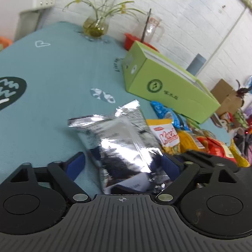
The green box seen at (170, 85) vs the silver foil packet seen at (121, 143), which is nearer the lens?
The silver foil packet
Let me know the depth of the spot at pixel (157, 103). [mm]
328 millimetres
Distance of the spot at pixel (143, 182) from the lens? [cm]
13.2 centimetres
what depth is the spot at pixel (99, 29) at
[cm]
49.1 centimetres
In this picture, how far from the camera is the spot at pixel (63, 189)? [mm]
65 millimetres
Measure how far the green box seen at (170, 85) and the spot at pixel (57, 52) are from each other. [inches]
11.2 inches
